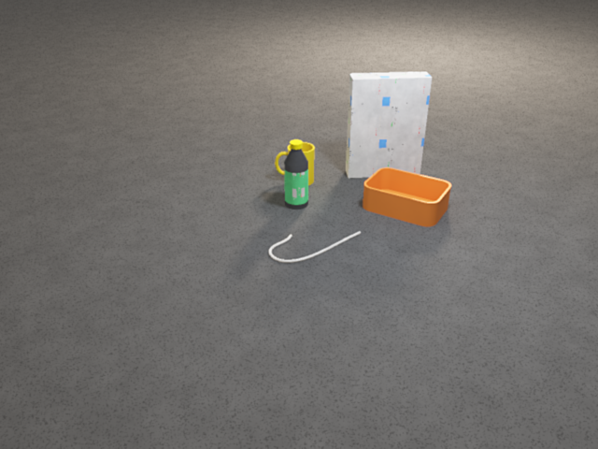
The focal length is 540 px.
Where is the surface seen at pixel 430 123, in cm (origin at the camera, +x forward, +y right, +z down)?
(194.2, 47.1, -36.0)

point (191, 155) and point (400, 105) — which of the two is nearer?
point (400, 105)

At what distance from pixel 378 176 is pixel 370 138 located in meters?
0.119

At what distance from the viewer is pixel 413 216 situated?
133.7 cm

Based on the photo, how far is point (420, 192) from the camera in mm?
1449

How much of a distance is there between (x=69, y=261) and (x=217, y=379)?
1.676ft

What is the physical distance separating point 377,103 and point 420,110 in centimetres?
12.6

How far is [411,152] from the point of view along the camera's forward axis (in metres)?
1.540

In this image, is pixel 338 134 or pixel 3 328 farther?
pixel 338 134

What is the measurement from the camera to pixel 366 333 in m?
1.007

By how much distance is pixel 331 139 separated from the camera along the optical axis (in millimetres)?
1817

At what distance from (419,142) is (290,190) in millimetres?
413

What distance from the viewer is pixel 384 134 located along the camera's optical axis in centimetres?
150.5

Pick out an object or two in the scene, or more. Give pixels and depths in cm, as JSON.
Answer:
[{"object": "bin", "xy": [409, 189], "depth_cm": 146.4}, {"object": "box", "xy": [386, 122], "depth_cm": 148.7}, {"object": "bottle", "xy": [296, 177], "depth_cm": 136.1}]

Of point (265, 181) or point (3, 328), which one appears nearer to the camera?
point (3, 328)

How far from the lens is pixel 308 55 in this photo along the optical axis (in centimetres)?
279.3

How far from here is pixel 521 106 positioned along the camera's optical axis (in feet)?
6.905

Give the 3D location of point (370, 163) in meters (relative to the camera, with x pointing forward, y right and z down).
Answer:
(1.548, 0.204, -0.175)
